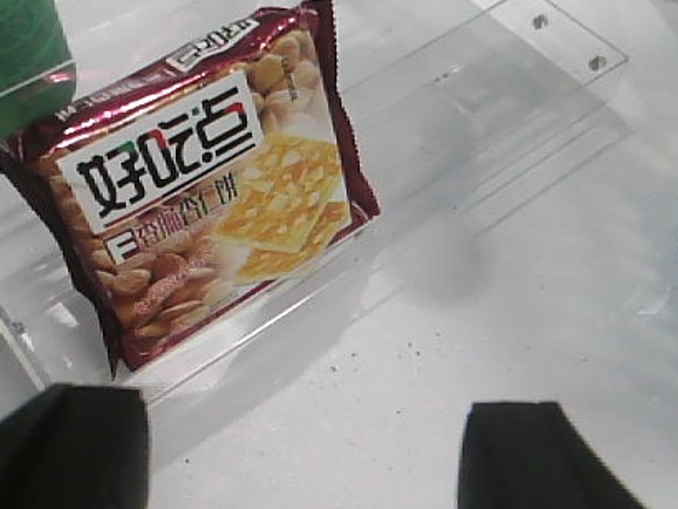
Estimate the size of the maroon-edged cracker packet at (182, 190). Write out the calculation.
True span ≈ 13.5 cm
Endpoints: (65, 257), (340, 102)
Span in the image = √((340 - 65)² + (257 - 102)²) = 316 px
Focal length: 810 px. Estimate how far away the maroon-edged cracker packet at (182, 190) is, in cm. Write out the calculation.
Distance = focal length × true span / span in the image = 810 × 13.5 / 316 = 34.6 cm
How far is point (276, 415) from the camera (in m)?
0.369
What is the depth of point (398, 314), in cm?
39.8
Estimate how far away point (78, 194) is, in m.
0.301
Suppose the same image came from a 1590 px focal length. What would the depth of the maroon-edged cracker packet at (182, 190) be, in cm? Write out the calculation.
Distance = focal length × true span / span in the image = 1590 × 13.5 / 316 = 67.9 cm
